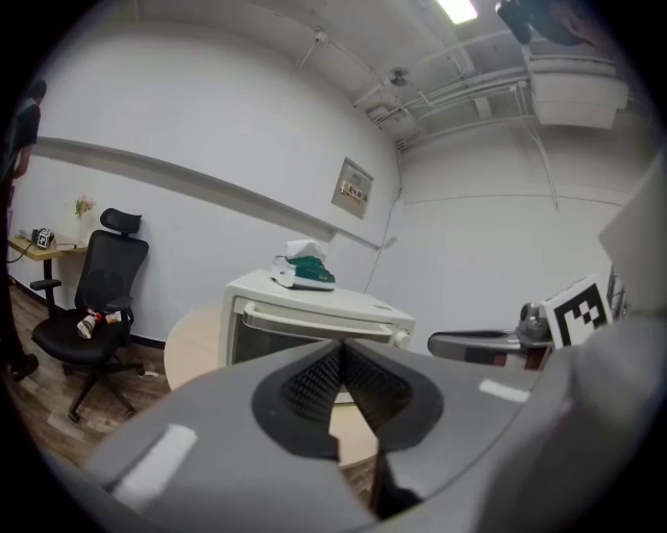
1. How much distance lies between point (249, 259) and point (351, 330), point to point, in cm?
119.0
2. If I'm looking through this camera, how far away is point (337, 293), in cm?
42.8
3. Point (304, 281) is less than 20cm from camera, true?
no
